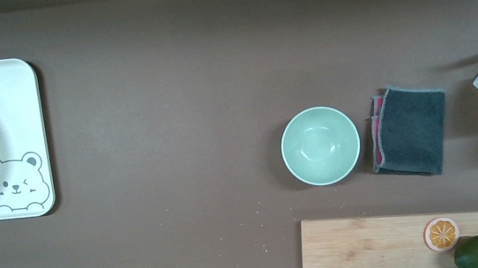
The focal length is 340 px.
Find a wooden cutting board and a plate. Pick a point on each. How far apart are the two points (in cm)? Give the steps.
Wooden cutting board: at (377, 262), depth ≈ 57.6 cm
Plate: at (18, 182), depth ≈ 59.0 cm
Gap across the image ≈ 63.4 cm
Depth gap = 59.0 − 57.6 = 1.4 cm
Total distance = √(gap across the image² + depth gap²) = √(63.4² + 1.4²) = 63.4 cm
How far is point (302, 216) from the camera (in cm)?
58.8
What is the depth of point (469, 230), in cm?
56.7
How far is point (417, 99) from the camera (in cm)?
55.5
